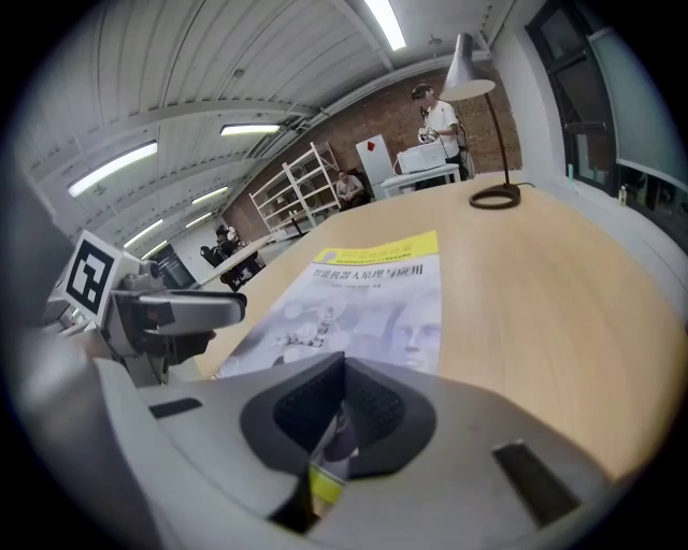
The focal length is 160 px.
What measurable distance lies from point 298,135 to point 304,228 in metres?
2.623

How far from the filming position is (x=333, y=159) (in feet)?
11.184

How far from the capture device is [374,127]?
2648mm

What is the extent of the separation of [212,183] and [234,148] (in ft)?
5.694

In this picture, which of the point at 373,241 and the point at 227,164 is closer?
the point at 373,241

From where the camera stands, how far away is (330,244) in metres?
0.542

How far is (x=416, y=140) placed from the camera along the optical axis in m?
2.482

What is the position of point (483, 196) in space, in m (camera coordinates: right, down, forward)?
(0.418, -0.229, 0.361)

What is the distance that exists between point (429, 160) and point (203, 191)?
240.59 inches

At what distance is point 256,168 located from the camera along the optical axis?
4.448 metres

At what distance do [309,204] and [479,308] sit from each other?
16.183 ft

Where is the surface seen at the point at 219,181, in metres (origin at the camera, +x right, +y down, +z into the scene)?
(-3.895, -2.948, 4.004)

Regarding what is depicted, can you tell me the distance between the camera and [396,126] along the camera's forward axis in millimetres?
2466

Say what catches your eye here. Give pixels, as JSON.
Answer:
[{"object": "cover", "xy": [375, 290]}]

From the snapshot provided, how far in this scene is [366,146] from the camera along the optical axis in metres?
2.505

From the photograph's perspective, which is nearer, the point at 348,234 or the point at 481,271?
the point at 481,271

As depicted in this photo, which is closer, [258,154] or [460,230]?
[460,230]

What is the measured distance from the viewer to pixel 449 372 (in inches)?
4.49
